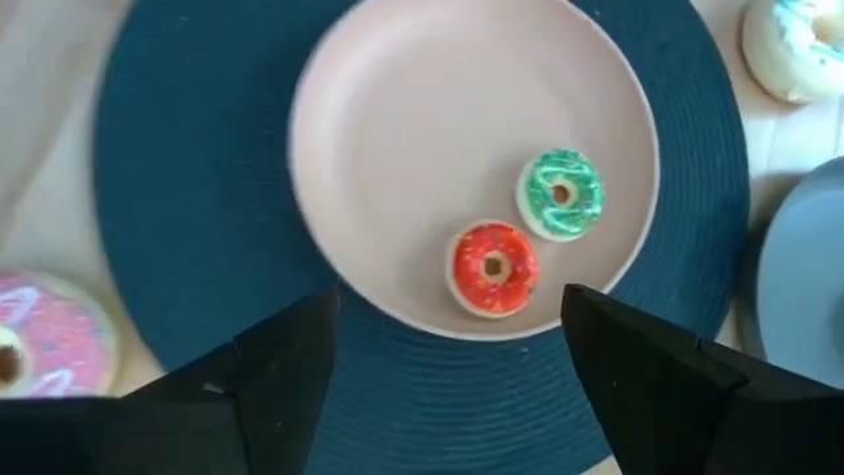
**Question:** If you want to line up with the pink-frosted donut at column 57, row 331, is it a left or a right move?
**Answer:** Left, I think.

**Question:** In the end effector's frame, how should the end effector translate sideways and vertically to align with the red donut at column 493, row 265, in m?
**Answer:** It's 0.027 m right and 0.037 m down in the gripper's frame.

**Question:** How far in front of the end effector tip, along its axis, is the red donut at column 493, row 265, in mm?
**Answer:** About 107 mm.

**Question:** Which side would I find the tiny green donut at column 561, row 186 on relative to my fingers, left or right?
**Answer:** Right, judging by the image.

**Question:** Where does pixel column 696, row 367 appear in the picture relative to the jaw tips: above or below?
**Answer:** In the picture, pixel column 696, row 367 is below the jaw tips.

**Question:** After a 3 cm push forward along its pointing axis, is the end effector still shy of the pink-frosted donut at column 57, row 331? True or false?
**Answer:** True

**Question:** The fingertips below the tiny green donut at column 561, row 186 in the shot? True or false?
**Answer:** True.

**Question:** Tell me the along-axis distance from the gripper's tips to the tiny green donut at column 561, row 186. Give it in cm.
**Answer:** 13.4 cm along the approach axis.

